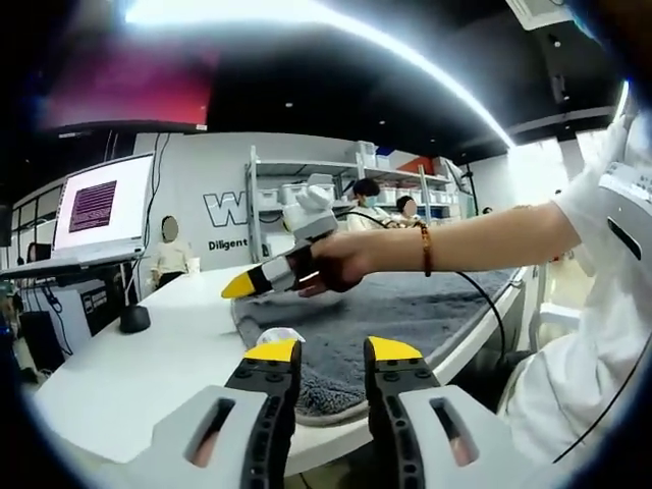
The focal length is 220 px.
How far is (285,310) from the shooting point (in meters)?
0.304

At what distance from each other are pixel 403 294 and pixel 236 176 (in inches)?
115.23

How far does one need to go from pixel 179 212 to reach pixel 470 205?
3459 mm

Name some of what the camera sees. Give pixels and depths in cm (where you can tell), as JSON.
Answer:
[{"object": "dark grey towel", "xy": [408, 316], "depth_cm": 22.4}, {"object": "white table", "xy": [132, 367]}, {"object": "laptop", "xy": [97, 204]}]

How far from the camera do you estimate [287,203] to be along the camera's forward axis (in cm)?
241.9

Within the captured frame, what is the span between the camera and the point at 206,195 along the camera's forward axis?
2450mm

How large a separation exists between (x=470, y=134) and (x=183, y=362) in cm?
532.6

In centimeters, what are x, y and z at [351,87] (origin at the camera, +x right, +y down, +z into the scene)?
(29.5, -206.6, 228.0)

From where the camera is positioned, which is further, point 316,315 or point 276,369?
point 316,315

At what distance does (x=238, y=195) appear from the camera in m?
2.696

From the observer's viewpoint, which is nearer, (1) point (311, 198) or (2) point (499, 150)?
(1) point (311, 198)

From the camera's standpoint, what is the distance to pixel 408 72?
1.989 meters

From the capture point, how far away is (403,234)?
0.264 meters

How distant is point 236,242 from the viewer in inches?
105.27

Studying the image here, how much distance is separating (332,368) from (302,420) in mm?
54

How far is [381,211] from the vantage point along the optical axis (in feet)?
6.662

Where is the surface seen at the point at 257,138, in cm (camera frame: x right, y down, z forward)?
(-109.0, -159.8, 284.1)

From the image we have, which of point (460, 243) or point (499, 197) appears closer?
point (460, 243)
